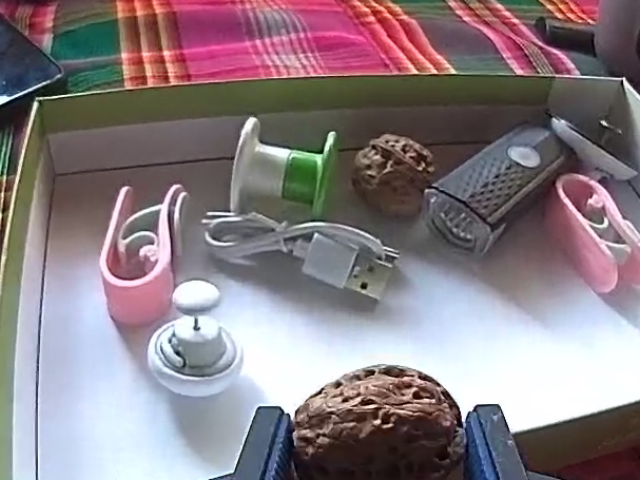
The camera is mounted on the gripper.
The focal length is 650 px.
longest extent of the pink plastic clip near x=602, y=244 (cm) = 4.8
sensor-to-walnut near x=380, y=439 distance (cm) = 10.6
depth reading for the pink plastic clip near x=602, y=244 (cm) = 21.6
